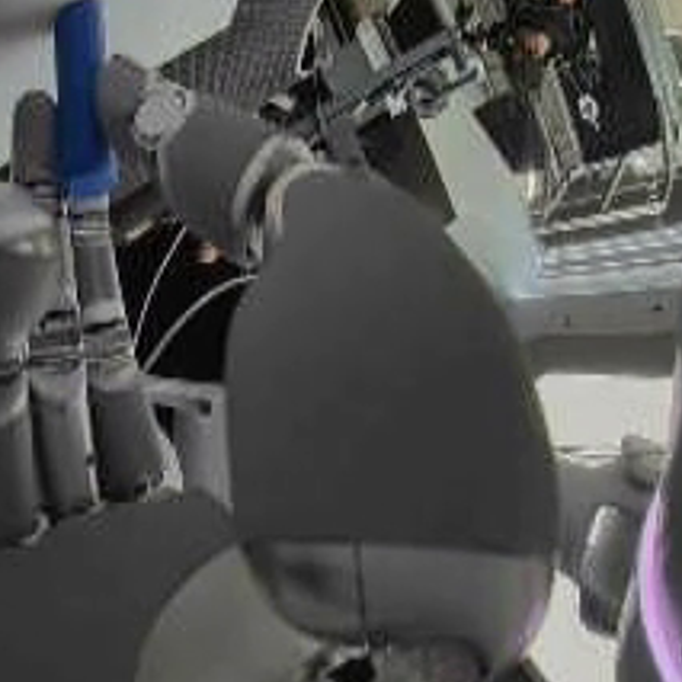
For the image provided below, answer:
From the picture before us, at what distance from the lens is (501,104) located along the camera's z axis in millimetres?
2894

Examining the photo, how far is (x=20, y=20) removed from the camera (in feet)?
0.270

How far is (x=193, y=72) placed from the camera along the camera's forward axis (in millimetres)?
252

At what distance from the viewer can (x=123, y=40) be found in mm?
141

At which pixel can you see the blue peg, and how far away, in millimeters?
(81, 97), 93 millimeters

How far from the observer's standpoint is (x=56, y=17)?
3.62 inches

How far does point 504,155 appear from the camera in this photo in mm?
3104

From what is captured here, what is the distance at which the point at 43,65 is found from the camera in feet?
0.366

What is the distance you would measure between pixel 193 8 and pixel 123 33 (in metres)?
0.042

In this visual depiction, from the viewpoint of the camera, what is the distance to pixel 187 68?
9.39 inches

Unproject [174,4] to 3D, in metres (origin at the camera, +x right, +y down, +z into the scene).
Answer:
(-0.063, -0.114, 0.147)

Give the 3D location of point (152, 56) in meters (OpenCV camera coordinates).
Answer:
(-0.088, -0.114, 0.177)
